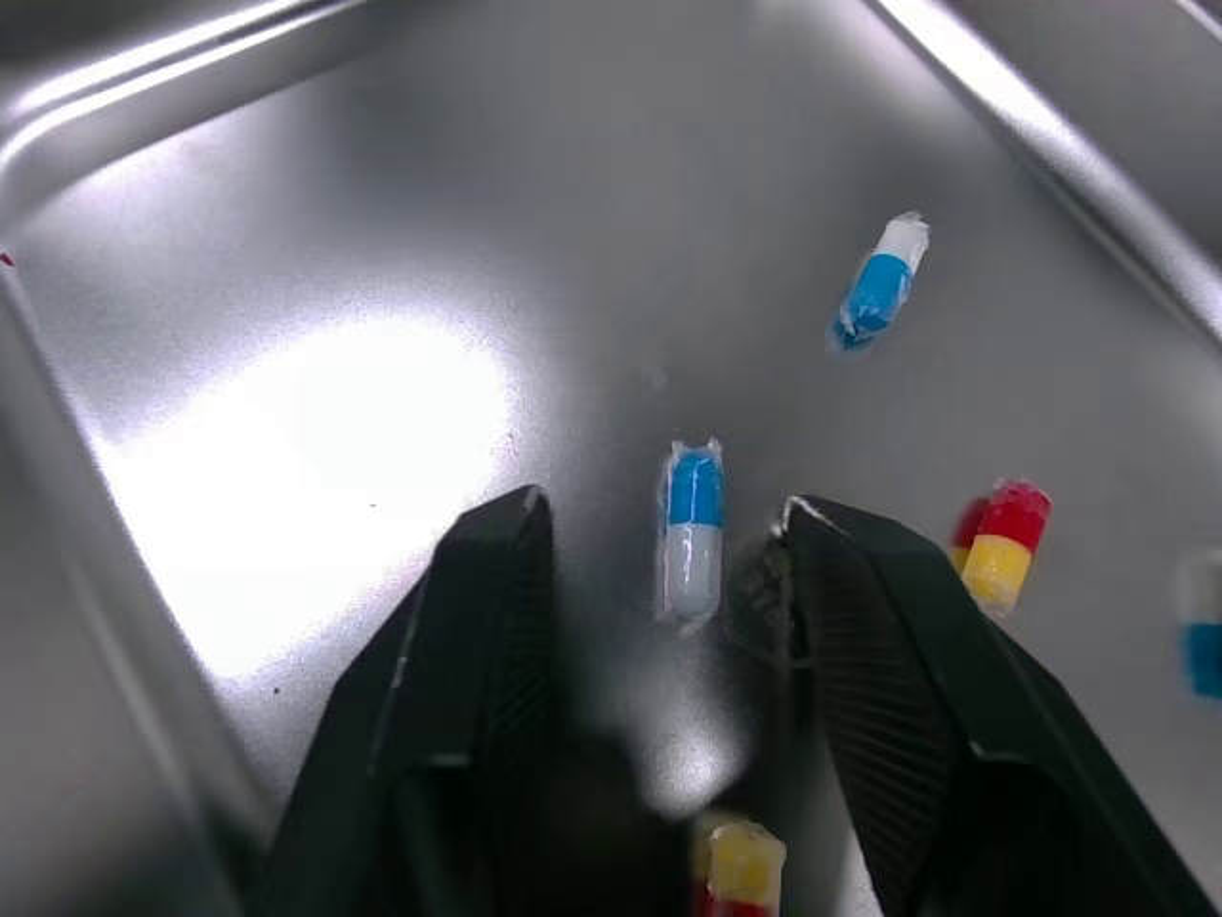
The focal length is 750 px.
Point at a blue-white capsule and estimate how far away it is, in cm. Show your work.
Location: (692, 533)
Opposite edges: (686, 625), (691, 448)
Apparent size = √((691 − 686)² + (625 − 448)²) = 177 px
Real size ≈ 2.6 cm
Depth = focal length × real size ÷ apparent size = 750 × 2.6 ÷ 177 = 11.0 cm
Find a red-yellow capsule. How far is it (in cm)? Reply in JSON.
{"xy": [997, 537], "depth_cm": 11.2}
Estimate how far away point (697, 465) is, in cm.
10.9
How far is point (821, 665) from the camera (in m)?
0.099
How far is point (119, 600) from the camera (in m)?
0.092
